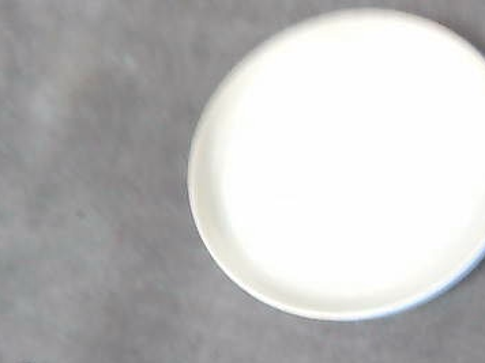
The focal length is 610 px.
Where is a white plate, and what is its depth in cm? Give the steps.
Location: (357, 148)
Opposite edges: (355, 10), (355, 318)
Apparent span = 318 − 10 = 308 px
Real span ≈ 20.4 cm
Distance = focal length × real span ÷ apparent span = 610 × 20.4 ÷ 308 = 40.4 cm
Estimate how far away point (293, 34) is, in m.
0.420
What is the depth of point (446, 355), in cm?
35.4
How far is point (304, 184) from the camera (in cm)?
40.7
